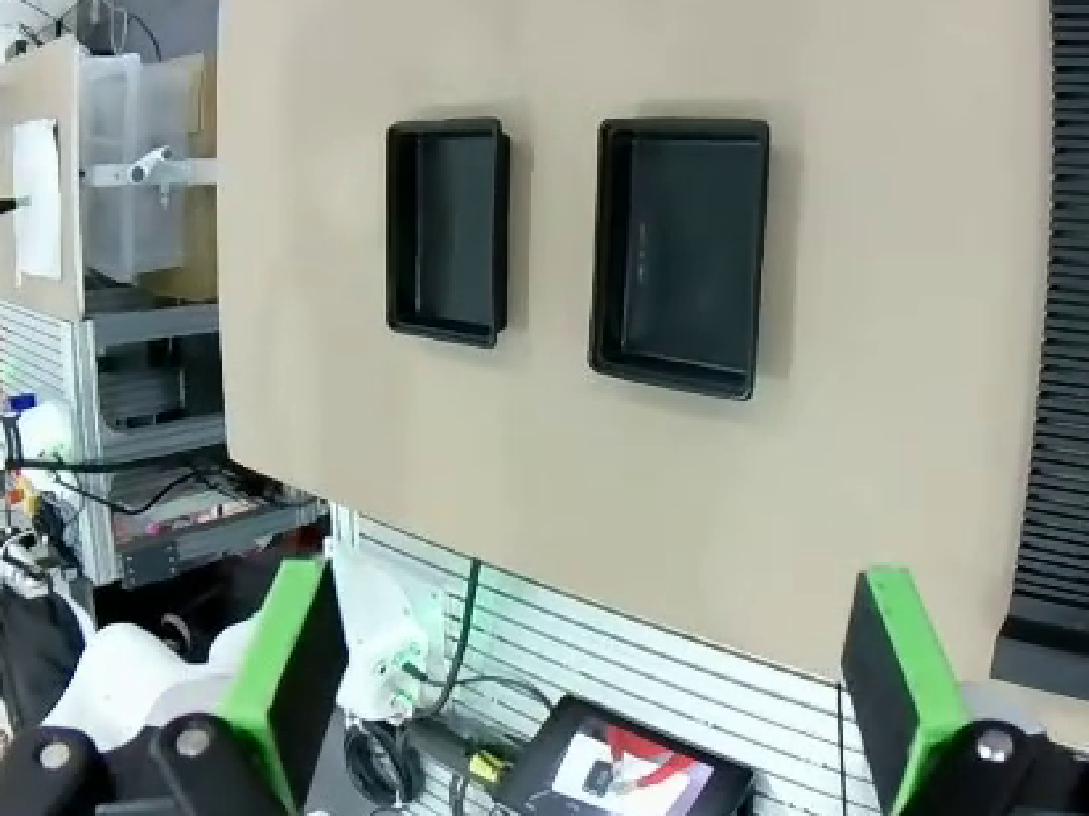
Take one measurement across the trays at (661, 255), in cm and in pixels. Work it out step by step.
Physical size ≈ 12.6 cm
Edge pixels: (596, 253), (762, 260)
Size in the image = √((762 − 596)² + (260 − 253)²) = 166 px
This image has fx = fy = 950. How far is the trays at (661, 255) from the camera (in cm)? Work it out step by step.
Distance = focal length × physical size ÷ size in the image = 950 × 12.6 ÷ 166 = 72.1 cm
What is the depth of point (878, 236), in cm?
59.1
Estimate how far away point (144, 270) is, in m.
2.08
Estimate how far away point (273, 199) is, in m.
1.01
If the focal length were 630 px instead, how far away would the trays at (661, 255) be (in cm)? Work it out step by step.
Distance = focal length × physical size ÷ size in the image = 630 × 12.6 ÷ 166 = 47.8 cm
